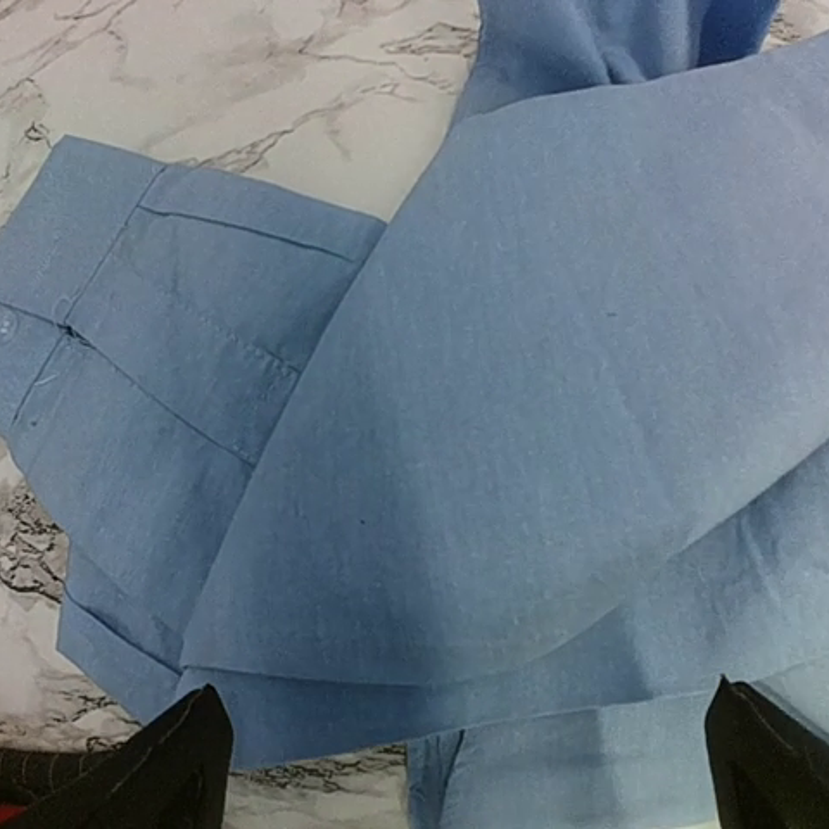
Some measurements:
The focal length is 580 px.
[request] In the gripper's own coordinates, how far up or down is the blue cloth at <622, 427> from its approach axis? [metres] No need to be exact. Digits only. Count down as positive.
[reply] -0.04
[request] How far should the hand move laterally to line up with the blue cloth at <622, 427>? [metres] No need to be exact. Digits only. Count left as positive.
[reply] -0.03
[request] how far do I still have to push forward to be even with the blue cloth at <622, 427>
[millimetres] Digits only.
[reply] 39
